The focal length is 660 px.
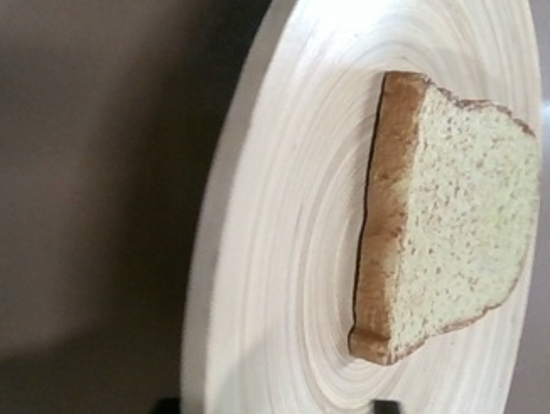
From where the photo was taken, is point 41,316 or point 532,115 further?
point 532,115

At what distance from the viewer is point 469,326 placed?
347mm

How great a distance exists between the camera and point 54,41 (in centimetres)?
17.6

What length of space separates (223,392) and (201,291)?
2.7 centimetres

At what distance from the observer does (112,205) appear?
0.196m

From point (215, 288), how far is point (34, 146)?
0.065 metres

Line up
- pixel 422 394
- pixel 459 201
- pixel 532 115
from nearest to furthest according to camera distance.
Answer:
pixel 459 201
pixel 422 394
pixel 532 115

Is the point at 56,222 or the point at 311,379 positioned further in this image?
the point at 311,379

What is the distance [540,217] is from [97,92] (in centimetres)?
43.1

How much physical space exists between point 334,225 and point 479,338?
0.153 meters

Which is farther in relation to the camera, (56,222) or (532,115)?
(532,115)

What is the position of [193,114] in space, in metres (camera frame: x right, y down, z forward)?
(-0.026, -0.030, 0.216)

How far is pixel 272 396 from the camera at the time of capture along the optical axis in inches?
8.68

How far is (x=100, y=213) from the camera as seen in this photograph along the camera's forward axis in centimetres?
19.3

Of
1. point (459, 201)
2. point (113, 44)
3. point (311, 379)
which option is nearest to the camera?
point (113, 44)

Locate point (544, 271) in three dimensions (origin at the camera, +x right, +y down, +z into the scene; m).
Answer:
(0.233, 0.056, 0.551)

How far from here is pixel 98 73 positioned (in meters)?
0.187

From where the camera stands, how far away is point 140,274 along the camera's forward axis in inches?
8.16

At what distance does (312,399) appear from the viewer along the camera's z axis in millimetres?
245

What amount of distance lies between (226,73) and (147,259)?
69 millimetres

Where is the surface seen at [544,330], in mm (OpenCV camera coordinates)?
(243, 112, 573)

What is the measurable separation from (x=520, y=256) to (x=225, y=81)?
0.209 meters

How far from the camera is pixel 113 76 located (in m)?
0.191
